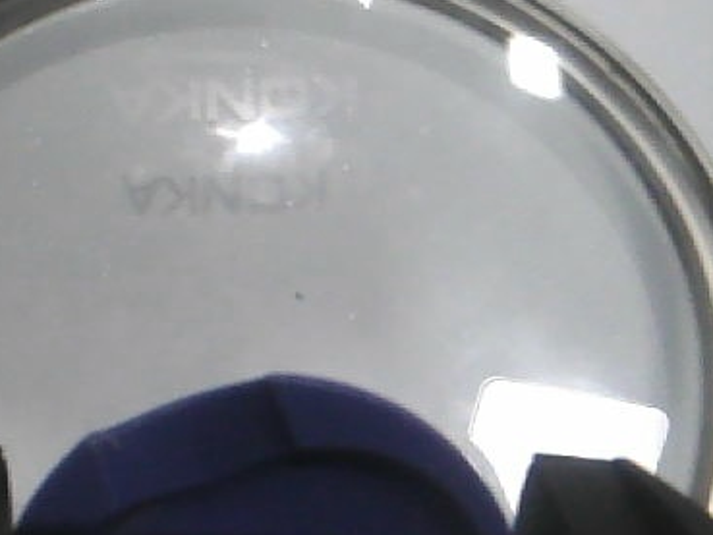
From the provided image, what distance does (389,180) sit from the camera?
0.540ft

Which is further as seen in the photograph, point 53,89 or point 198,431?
point 53,89

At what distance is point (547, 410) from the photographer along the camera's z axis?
175mm

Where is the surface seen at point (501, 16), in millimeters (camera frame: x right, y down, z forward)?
(24, -42, 162)

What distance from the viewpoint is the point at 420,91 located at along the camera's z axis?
16.3 centimetres

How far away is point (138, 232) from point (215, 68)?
31 mm

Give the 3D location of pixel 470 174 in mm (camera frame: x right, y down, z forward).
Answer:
(19, -16, 166)

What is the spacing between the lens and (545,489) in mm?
103

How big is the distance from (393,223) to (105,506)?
0.080 meters

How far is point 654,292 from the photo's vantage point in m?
0.174

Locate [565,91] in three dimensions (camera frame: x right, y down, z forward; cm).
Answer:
(3.5, -3.0, 16.6)

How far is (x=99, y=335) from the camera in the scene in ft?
0.530

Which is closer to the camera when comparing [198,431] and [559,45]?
[198,431]

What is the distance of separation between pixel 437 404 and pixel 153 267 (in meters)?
0.056

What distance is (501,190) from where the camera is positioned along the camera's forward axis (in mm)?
167

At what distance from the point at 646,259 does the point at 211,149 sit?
0.078 metres

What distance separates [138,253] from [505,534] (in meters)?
0.081

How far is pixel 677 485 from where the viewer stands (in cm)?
18.1

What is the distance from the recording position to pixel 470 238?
16.8 cm

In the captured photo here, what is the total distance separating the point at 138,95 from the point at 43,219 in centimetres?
2.6

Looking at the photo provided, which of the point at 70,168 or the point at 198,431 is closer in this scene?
the point at 198,431
